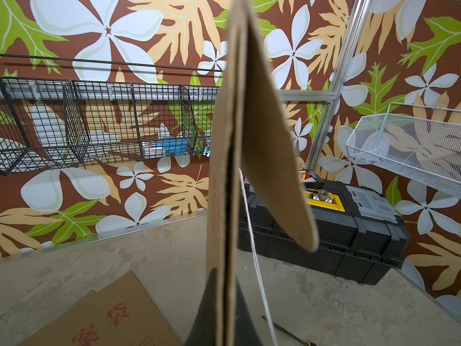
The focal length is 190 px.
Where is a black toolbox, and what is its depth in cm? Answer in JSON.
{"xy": [363, 242], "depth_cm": 45.5}
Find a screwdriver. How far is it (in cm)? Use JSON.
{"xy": [277, 326], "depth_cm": 41.6}
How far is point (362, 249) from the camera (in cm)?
46.5
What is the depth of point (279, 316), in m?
0.433
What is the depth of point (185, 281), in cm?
48.2
